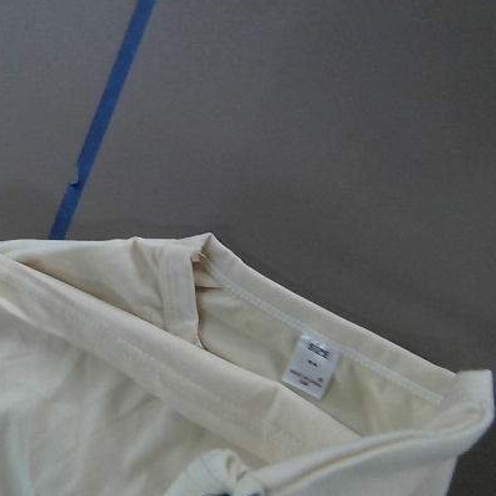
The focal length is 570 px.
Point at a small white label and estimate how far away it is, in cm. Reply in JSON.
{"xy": [311, 369], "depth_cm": 27.9}
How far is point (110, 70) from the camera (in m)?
0.315
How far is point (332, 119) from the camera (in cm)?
27.6
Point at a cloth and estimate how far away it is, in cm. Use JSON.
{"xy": [81, 379], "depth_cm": 31.0}
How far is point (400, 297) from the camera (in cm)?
26.7
